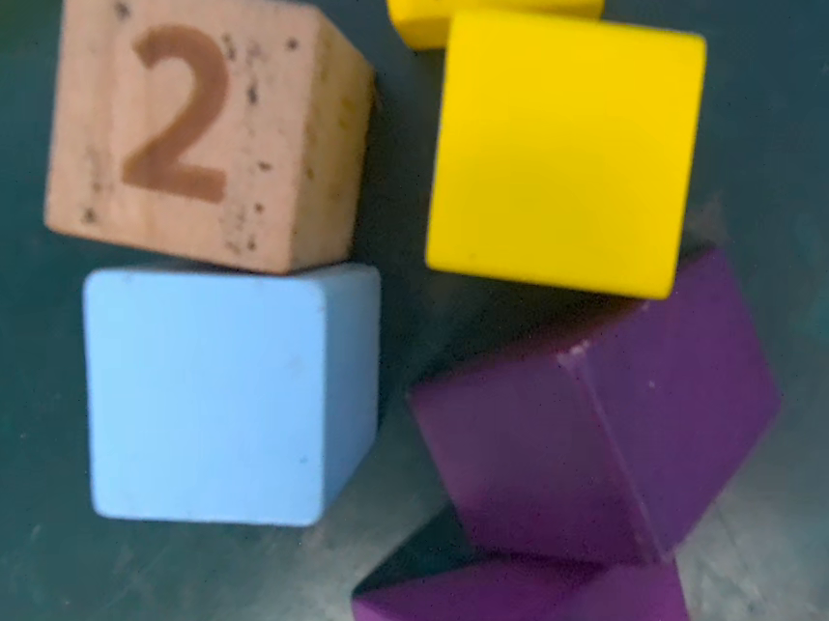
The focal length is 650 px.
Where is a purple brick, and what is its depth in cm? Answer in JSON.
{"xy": [590, 436], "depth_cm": 8.2}
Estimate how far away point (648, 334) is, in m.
0.085
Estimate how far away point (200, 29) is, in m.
0.074
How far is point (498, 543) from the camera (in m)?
0.104
